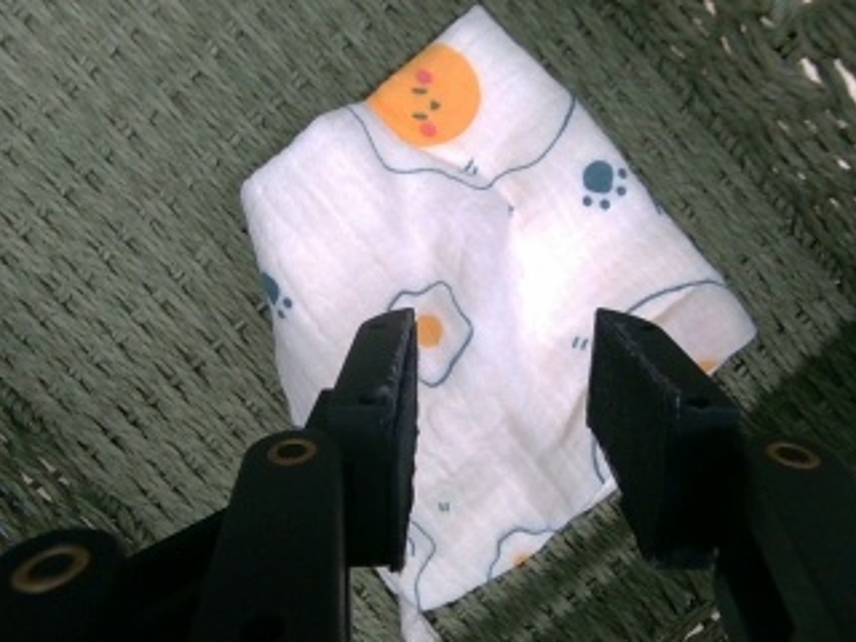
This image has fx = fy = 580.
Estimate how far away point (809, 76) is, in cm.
13.9
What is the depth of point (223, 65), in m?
0.199
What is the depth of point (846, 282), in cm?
19.8
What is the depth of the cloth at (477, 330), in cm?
18.7
